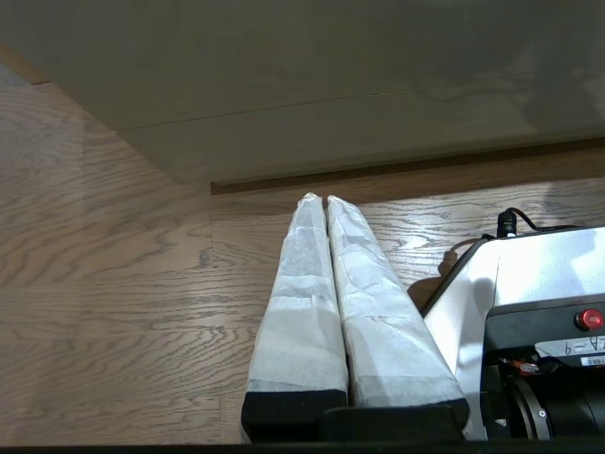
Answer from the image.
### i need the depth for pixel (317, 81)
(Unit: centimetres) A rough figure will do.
50 cm.

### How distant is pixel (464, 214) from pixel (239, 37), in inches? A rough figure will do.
25 in.

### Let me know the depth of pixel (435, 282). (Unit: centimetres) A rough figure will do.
85 cm.

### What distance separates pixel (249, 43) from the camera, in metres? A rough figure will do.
0.42 m.

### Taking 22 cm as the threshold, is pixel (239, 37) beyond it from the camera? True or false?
True.

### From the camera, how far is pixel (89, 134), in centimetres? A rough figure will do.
98 cm.

